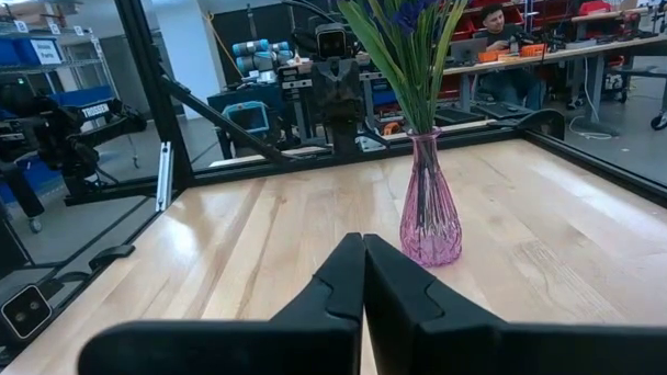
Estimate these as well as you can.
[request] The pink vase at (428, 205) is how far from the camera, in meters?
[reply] It's 0.373 meters away.
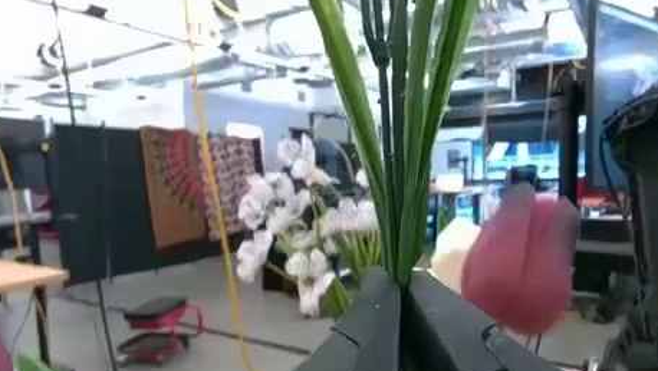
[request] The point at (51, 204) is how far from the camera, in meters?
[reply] It's 2.634 meters away.
